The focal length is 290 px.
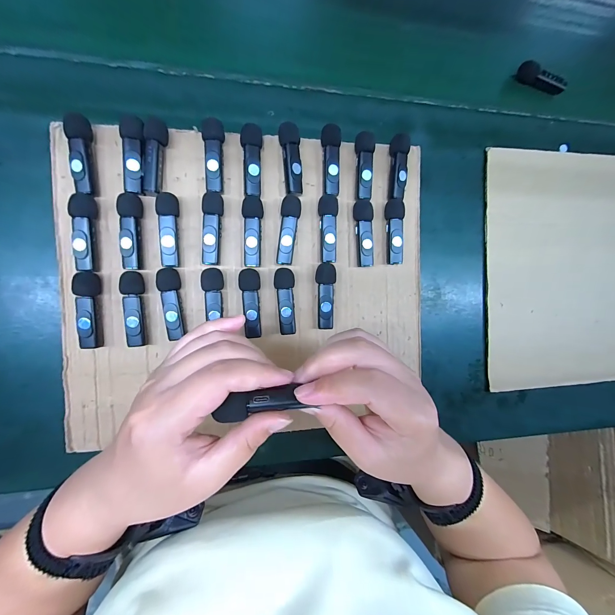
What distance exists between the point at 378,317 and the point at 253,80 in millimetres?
289

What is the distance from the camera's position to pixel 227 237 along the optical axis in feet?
0.918

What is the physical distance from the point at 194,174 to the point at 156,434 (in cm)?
23.1

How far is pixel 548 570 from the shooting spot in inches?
10.39

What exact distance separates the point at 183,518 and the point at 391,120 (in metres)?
0.437

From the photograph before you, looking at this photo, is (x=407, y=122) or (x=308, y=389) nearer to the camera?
(x=308, y=389)

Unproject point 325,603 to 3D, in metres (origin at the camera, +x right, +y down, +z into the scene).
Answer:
(0.011, 0.189, 0.184)

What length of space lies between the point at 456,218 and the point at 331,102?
7.69 inches

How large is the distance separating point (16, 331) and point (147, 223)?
0.160 m

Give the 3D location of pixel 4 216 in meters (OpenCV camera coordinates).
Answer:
(-0.284, -0.086, 0.270)

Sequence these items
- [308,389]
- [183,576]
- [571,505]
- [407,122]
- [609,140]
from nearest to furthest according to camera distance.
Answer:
[308,389]
[183,576]
[407,122]
[609,140]
[571,505]

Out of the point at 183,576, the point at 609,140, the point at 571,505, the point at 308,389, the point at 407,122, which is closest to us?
the point at 308,389

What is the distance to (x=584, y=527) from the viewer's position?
0.564 metres

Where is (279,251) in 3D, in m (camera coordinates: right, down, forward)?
(-0.027, -0.054, 0.277)

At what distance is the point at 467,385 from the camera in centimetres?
35.5

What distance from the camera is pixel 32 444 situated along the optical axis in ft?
0.901

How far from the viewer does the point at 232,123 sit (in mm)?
295

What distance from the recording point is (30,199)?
0.274 m

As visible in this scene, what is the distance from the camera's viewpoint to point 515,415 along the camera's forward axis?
0.371 m

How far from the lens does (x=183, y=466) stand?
153 millimetres

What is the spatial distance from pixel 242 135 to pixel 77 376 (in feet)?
0.870

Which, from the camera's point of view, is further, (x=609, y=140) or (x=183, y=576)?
(x=609, y=140)

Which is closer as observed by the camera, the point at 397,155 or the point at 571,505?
the point at 397,155
